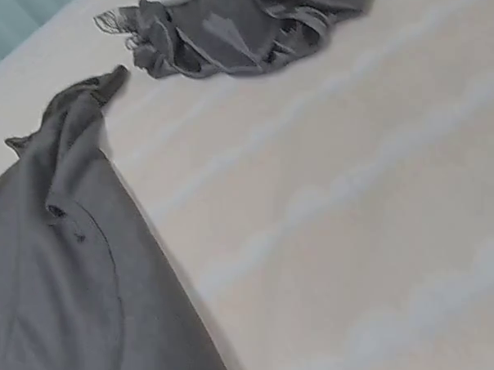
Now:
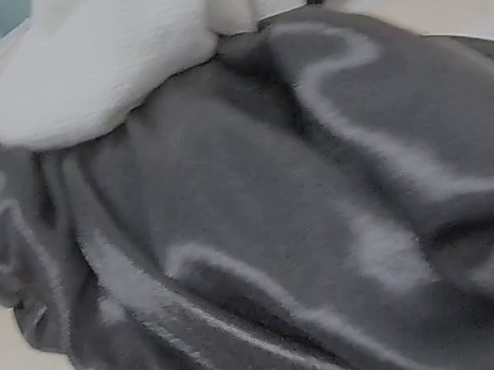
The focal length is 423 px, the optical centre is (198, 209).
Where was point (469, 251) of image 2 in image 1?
[271, 7]
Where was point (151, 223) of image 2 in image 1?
[202, 14]
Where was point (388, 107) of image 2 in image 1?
out of view
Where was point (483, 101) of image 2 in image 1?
out of view
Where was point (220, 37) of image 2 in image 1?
out of view
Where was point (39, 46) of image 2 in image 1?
out of view
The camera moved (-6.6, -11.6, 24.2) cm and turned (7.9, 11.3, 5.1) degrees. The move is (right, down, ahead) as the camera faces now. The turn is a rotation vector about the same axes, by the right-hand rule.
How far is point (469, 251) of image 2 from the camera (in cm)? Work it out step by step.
Match in image 1: (271, 7)
Lens distortion: too large to triangulate
Estimated depth ≈ 6.3 cm
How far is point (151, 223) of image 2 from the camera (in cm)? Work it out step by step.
Match in image 1: (202, 14)
Lens distortion: too large to triangulate
Estimated depth ≈ 10.6 cm
